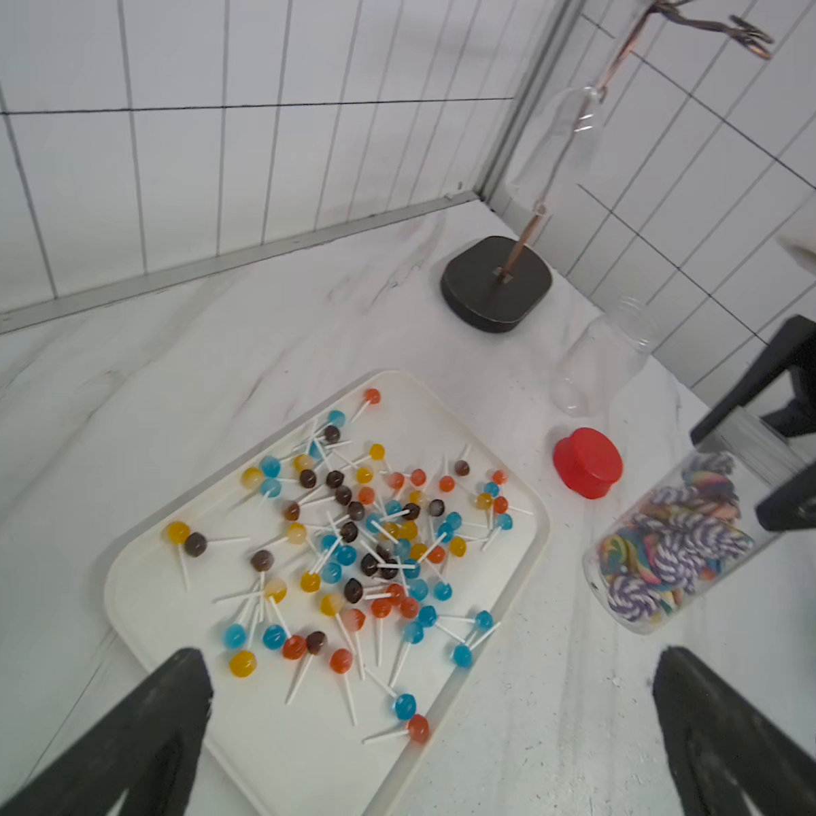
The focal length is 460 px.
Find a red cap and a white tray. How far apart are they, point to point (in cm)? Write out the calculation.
Red cap: pixel (587, 460), depth ≈ 46.8 cm
White tray: pixel (288, 752), depth ≈ 26.9 cm
Gap in the image plane ≈ 28.4 cm
Depth gap = 46.8 − 26.9 = 19.9 cm
Total distance = √(gap in the image plane² + depth gap²) = √(28.4² + 19.9²) = 34.7 cm
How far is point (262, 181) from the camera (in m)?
0.471
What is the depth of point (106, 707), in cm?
25.2
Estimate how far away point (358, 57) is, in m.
0.457
